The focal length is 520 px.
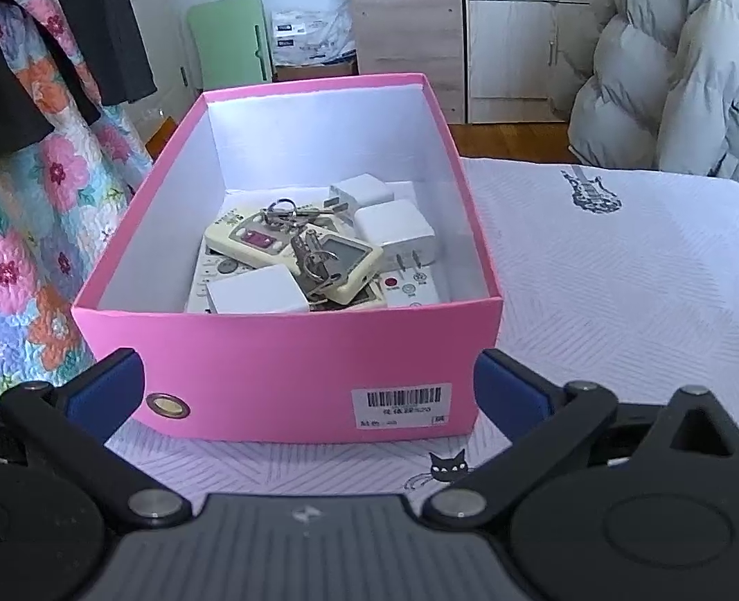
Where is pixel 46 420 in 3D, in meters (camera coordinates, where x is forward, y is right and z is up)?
(0.071, -0.052, -0.021)

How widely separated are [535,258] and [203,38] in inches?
93.33

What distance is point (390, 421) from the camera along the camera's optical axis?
0.882 feet

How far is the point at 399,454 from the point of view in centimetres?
27.7

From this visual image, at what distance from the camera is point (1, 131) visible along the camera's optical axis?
72.5 centimetres

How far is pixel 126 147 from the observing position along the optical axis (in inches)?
44.87

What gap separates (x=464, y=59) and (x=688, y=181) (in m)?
1.698

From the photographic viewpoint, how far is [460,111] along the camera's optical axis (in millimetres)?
2095

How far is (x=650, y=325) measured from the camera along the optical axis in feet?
1.125

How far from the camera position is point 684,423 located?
79 mm

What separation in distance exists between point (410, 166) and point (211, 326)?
0.308 meters

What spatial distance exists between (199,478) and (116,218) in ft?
3.218

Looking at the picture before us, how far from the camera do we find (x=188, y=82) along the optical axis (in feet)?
7.463

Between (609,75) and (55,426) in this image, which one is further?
(609,75)

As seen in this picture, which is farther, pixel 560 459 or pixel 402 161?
pixel 402 161

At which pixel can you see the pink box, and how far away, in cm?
[283,360], 23.2 cm

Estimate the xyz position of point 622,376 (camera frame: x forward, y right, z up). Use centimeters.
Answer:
(31.4, 16.9, -5.4)

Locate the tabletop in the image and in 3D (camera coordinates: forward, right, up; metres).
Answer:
[643, 276], at (0.379, 0.224, 0.013)

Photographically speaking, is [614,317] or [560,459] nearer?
[560,459]
